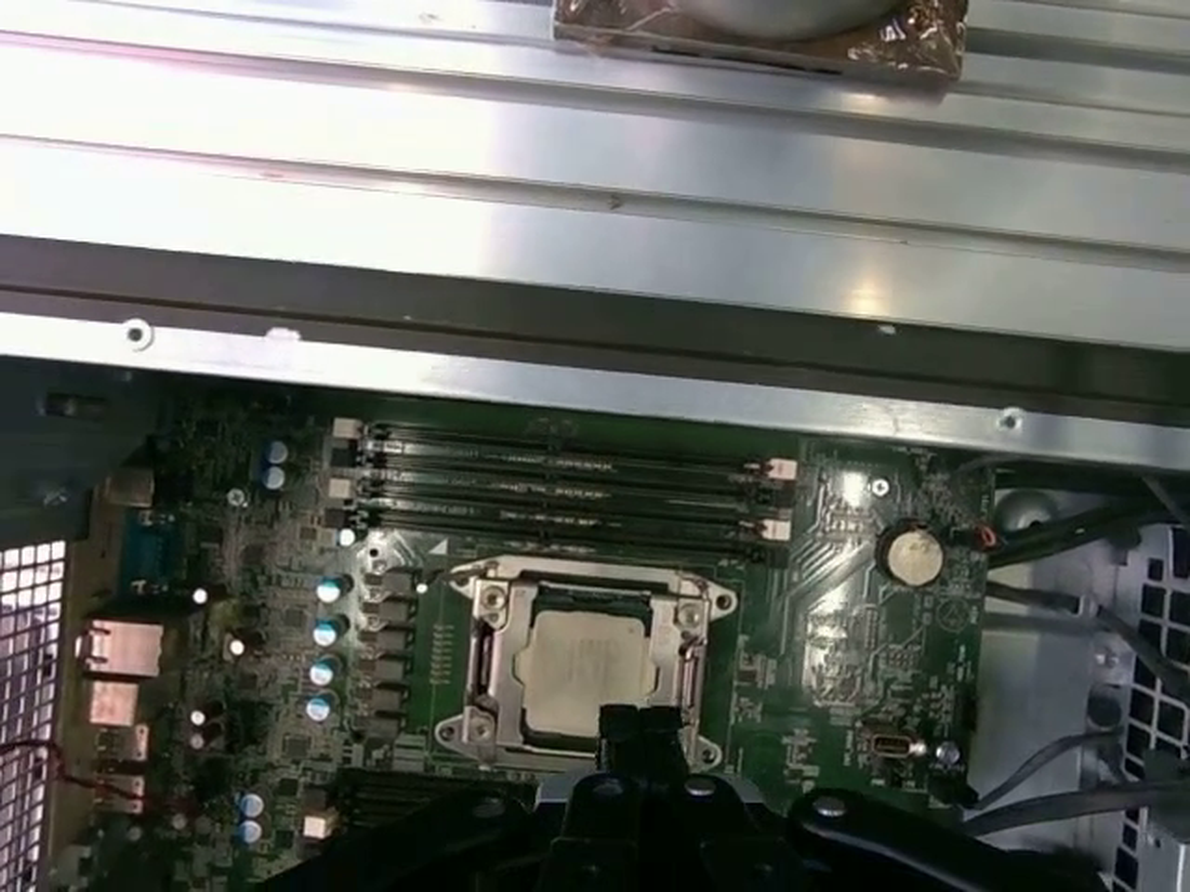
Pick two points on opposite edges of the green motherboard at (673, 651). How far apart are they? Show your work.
Actual size ~ 28.3 cm
Endpoints: (161, 636), (977, 661)
Size in pixels = sqrt((977 - 161)**2 + (661 - 636)**2) = 816 px
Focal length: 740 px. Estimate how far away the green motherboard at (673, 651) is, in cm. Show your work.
Depth = focal length * actual size / size in pixels = 740 * 28.3 / 816 = 25.7 cm
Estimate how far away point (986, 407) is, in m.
0.117
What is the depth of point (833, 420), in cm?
11.6
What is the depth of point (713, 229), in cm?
29.0
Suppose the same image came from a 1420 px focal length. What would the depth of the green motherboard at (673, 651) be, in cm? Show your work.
Depth = focal length * actual size / size in pixels = 1420 * 28.3 / 816 = 49.2 cm
